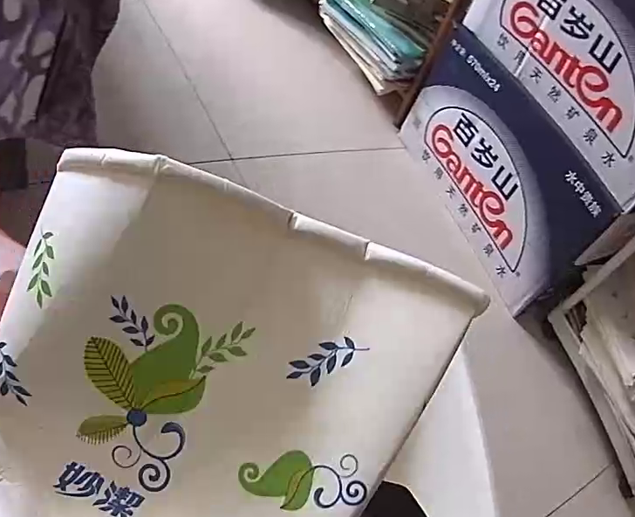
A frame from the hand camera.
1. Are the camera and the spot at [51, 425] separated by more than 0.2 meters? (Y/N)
N
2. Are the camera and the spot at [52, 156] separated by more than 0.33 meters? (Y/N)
Y
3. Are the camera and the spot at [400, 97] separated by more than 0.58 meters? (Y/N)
Y
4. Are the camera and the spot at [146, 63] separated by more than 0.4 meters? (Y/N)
Y
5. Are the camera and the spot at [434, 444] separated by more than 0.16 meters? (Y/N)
Y
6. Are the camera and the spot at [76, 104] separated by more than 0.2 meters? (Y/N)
Y
